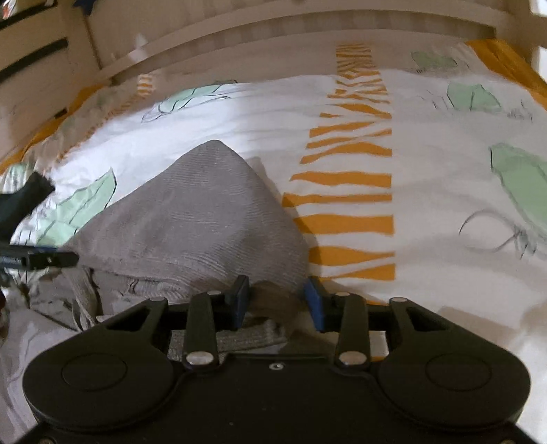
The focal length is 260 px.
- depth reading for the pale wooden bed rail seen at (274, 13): 26.3 in
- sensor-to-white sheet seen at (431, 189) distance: 7.5 in
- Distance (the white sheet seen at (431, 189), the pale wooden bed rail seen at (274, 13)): 33.1 in
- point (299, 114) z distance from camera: 13.9 in
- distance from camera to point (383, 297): 5.5 in
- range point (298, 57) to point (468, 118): 20.2 in
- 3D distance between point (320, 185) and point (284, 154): 3.0 in
